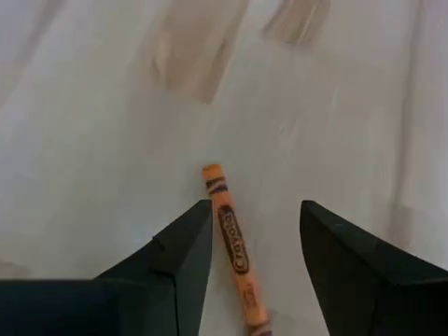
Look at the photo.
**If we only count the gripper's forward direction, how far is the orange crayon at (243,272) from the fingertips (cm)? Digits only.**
0.8

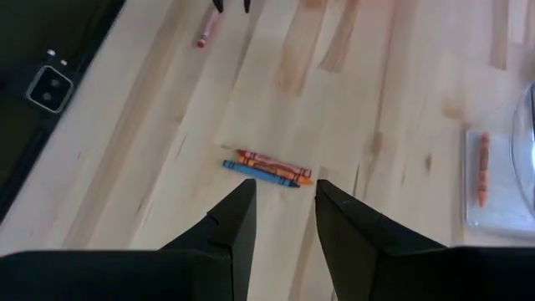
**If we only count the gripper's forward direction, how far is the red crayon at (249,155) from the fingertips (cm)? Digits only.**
20.0

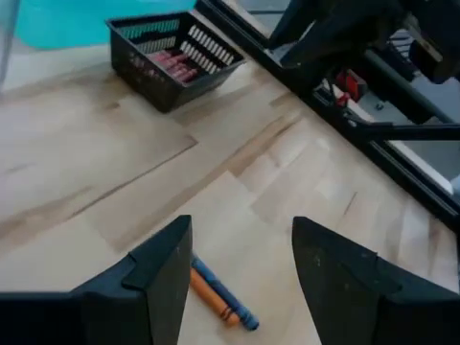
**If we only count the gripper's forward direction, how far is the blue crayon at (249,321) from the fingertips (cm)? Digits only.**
8.6

